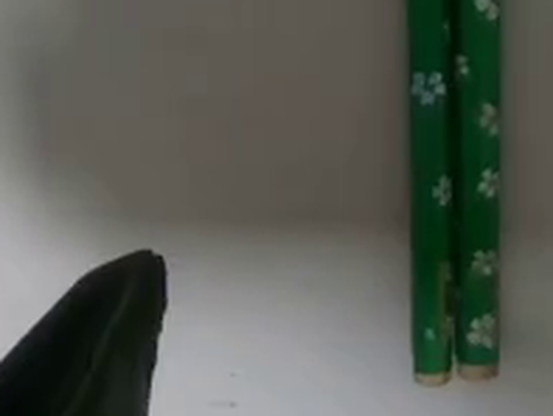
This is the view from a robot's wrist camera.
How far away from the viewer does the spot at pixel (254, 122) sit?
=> approx. 14.5 centimeters
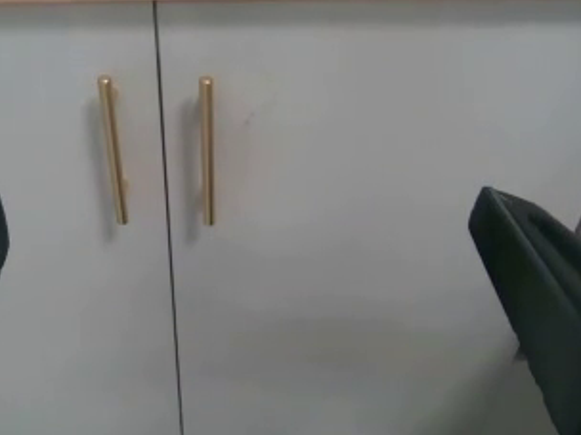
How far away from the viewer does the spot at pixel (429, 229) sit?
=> approx. 67.2 centimeters
